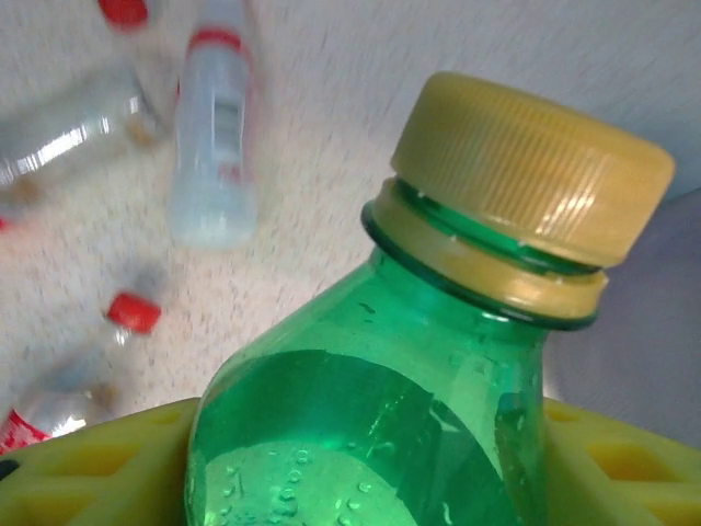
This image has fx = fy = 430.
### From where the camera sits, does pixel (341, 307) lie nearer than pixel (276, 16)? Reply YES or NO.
YES

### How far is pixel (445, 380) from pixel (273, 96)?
30.9cm

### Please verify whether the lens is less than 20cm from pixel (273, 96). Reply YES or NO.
NO

